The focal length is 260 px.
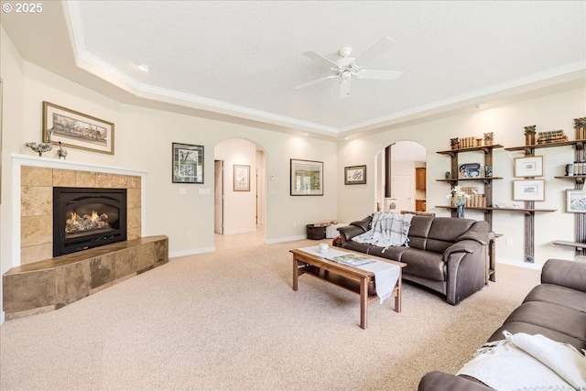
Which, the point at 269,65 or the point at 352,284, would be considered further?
the point at 269,65

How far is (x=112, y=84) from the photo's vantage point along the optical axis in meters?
3.48

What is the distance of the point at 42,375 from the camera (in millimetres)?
1671

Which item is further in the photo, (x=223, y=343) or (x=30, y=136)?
(x=30, y=136)

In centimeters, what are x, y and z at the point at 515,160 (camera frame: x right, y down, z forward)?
(354, -55, 409)

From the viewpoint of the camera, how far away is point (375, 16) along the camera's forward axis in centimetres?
239

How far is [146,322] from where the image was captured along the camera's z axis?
2.34 m

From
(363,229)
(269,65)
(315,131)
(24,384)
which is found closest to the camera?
(24,384)

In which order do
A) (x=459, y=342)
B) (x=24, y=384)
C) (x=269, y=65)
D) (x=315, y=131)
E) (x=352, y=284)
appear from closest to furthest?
(x=24, y=384)
(x=459, y=342)
(x=352, y=284)
(x=269, y=65)
(x=315, y=131)

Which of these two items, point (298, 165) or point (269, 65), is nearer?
point (269, 65)

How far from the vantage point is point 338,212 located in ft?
23.5

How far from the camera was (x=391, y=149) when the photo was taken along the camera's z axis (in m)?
7.96

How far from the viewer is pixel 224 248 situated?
17.8 feet

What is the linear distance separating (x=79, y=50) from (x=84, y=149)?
50.9 inches

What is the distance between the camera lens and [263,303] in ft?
9.06

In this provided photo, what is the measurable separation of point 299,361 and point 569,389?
140 cm

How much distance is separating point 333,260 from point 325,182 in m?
4.43

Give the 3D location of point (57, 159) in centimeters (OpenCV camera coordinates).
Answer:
(-271, -41, 296)

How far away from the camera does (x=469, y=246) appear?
270 centimetres

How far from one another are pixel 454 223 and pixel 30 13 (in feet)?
16.0

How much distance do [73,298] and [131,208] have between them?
166 cm

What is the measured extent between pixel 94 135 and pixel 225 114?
201cm

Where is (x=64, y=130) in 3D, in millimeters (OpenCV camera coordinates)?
(-2940, -837, 3312)
